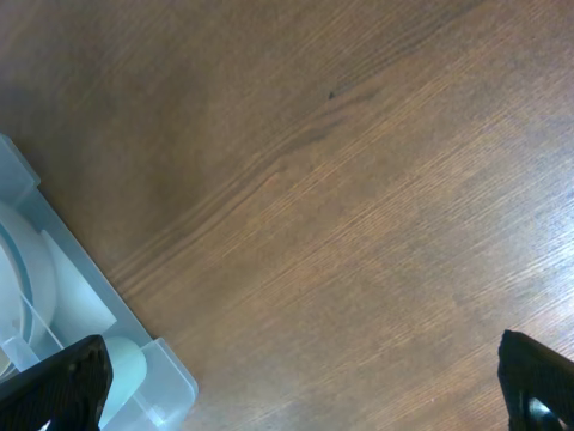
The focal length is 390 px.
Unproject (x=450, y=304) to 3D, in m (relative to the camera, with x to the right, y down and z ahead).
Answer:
(0.136, 0.074, 0.319)

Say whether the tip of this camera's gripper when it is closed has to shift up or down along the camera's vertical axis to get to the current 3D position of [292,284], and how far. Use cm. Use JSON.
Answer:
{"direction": "down", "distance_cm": 2.8}

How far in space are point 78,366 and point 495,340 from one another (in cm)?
32.4

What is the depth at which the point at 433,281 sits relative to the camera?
1.049 feet

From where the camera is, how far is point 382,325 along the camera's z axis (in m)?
0.337

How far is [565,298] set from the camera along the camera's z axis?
0.970 feet

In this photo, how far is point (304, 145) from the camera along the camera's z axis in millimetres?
330

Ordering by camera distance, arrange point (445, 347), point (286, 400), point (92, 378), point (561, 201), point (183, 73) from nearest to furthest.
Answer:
point (92, 378), point (561, 201), point (445, 347), point (183, 73), point (286, 400)

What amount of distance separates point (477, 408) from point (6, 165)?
514 millimetres

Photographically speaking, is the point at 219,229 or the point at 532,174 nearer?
the point at 532,174

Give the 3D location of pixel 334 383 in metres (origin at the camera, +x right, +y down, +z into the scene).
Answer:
(0.044, 0.155, 0.357)

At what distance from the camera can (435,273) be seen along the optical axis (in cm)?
31.8

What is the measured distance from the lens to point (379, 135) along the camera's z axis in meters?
0.313

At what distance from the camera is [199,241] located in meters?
0.371

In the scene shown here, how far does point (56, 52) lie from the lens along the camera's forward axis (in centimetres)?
38.0

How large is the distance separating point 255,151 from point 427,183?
148 mm

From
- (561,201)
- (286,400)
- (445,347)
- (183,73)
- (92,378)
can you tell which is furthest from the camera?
(286,400)

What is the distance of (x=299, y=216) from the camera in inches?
13.43

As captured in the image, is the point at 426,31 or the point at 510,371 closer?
the point at 510,371

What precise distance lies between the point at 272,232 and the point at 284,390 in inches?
6.08

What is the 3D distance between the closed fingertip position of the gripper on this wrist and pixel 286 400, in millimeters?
313

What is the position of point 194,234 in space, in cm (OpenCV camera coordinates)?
(-8.8, 1.8, 37.1)

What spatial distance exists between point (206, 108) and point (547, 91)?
272 millimetres

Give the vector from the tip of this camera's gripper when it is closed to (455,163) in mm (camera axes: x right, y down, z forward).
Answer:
(130, -75, 207)

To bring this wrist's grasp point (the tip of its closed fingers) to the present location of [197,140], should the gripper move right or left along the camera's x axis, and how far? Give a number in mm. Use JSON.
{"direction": "left", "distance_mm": 83}

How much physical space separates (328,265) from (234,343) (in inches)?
4.85

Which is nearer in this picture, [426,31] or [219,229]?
[426,31]
